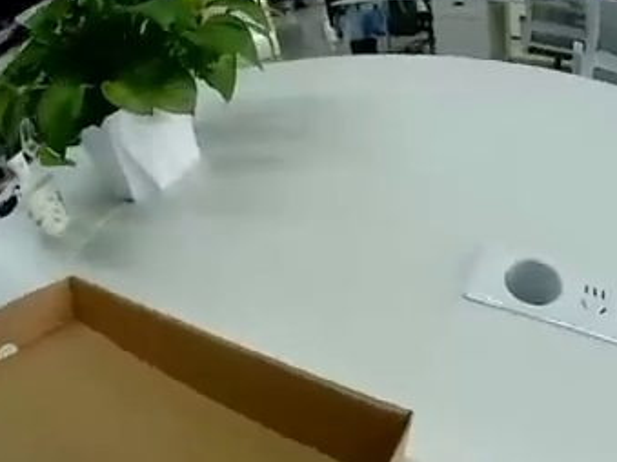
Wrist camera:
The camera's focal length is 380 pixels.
Camera distance of the spot at x=514, y=291 (inches)? Number only.
Answer:
8.8
Work out how much farther the spot at x=82, y=277 lies from the camera than the spot at x=586, y=335 does. In inches, please. Number only.
Answer:
7.9
Which one is deeper in the image, the spot at x=515, y=435 or the spot at x=86, y=93?
Answer:
spot at x=86, y=93
Which is farther from the spot the photo was taken from, the spot at x=532, y=299 or the spot at x=465, y=146?
Answer:
spot at x=465, y=146
Tell me how far it is between the spot at x=532, y=299 and the spot at x=86, y=93. In inches, please. Number only.
Answer:
17.6
Length of the straight line joining the spot at x=514, y=291 and the spot at x=465, y=146 (inches)? Number only.
Answer:
8.3
